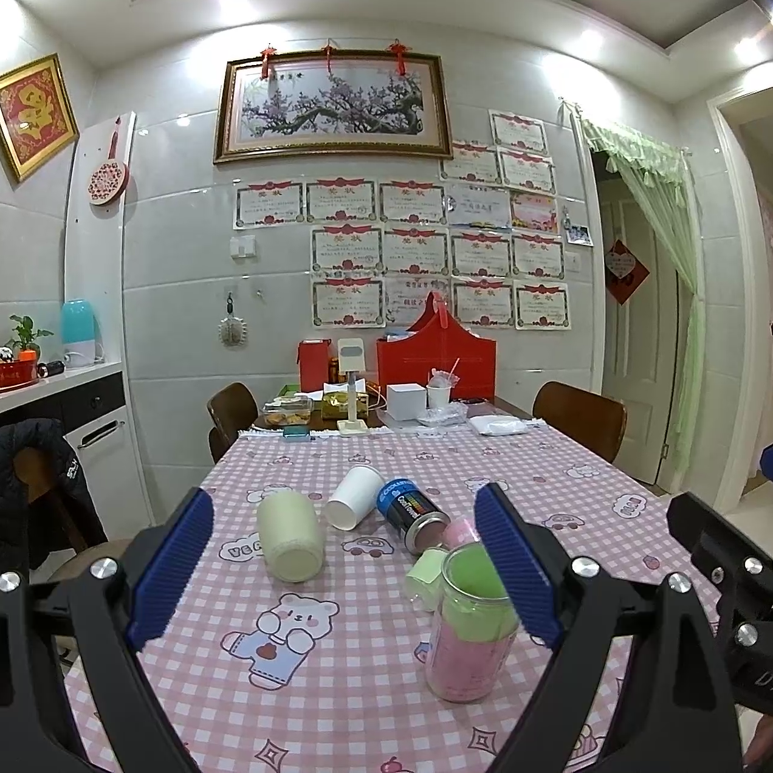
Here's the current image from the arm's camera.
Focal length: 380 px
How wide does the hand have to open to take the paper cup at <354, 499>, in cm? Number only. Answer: 5.8
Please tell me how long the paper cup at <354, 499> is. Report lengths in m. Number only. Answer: 0.104
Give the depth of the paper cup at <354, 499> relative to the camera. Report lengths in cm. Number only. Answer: 50.8
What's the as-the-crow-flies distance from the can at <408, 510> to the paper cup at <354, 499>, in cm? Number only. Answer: 8.8
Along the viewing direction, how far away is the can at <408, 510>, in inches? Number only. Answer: 17.7
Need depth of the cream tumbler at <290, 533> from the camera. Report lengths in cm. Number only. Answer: 39.7
